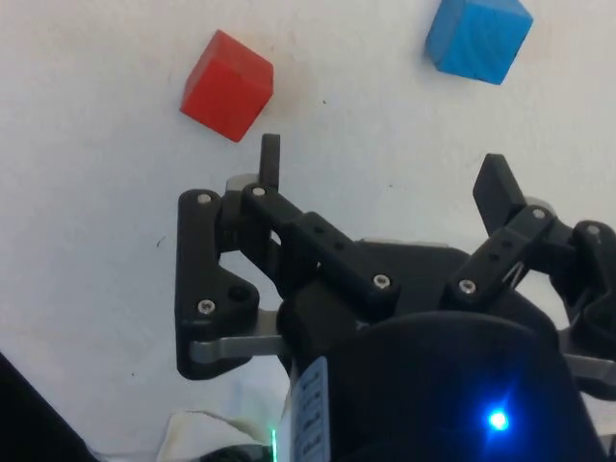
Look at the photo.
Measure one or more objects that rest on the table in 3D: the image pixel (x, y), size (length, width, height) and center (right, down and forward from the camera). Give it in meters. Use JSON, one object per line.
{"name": "red cube", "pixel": [230, 84], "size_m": [0.051, 0.051, 0.050], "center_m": [-0.059, -0.109, 0.432]}

